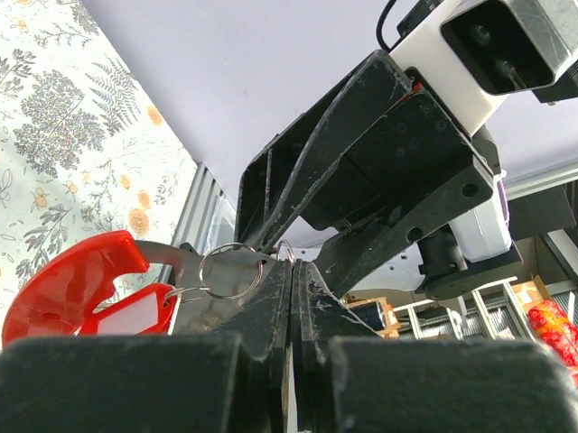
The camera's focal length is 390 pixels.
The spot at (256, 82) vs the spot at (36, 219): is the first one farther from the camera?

yes

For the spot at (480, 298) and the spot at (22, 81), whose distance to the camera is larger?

the spot at (480, 298)

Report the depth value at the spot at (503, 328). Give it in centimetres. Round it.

389 cm

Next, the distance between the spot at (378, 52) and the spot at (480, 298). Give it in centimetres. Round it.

456 cm

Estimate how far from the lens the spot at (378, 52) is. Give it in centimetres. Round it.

17 cm

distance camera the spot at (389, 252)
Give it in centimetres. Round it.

19 cm

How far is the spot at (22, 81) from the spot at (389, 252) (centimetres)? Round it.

44 cm

